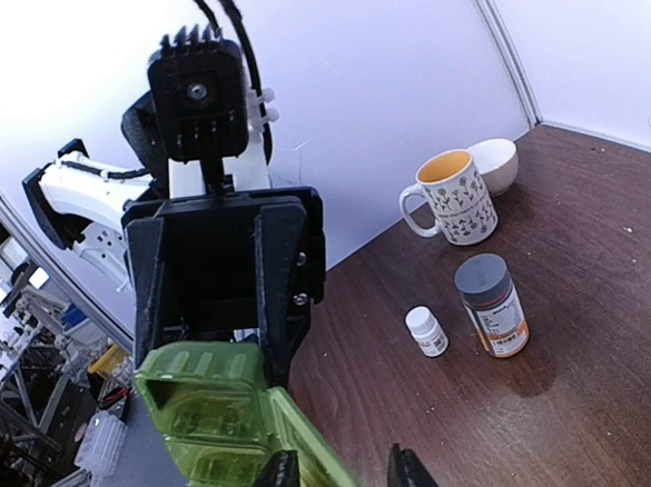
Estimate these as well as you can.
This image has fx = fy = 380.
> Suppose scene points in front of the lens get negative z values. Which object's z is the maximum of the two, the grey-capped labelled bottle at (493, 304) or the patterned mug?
The grey-capped labelled bottle
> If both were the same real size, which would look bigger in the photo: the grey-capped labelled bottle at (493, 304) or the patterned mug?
The grey-capped labelled bottle
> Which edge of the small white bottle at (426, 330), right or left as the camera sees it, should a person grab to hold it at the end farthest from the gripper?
Right
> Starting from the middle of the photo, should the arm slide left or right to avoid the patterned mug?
Left
